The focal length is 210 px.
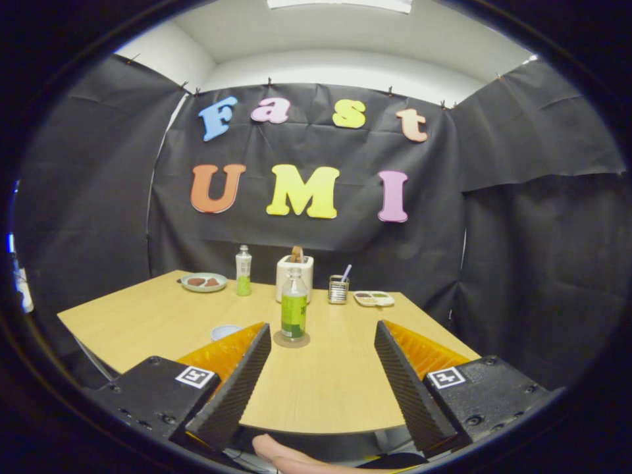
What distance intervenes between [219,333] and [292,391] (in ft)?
0.61

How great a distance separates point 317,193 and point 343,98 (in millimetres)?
737

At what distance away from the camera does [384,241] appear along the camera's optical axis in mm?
1022

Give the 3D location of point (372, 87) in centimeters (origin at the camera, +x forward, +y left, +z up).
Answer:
(99.8, -34.5, 111.6)

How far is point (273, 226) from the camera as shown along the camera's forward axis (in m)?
1.02

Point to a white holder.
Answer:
(284, 275)

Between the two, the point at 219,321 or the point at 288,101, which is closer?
the point at 219,321

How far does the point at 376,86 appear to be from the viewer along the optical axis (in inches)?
39.21

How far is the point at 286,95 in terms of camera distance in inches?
39.86

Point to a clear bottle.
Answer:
[293,306]

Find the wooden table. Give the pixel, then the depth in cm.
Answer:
(320,388), 28.3 cm

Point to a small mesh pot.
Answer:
(338, 288)

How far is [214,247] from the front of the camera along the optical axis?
101.2cm

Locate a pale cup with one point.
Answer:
(224,332)

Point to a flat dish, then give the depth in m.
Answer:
(373,299), 0.788 m

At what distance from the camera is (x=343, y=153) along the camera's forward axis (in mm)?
1027

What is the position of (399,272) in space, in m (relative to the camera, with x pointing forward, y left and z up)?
(1.020, -0.427, -0.211)

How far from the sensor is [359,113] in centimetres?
101.2

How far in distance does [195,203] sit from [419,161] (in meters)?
1.23

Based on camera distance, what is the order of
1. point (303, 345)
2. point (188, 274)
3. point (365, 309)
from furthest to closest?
point (188, 274)
point (365, 309)
point (303, 345)

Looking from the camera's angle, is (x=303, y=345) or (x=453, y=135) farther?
(x=453, y=135)

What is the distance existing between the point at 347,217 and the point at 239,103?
1.06 m

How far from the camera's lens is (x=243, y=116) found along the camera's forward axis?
100.8 centimetres
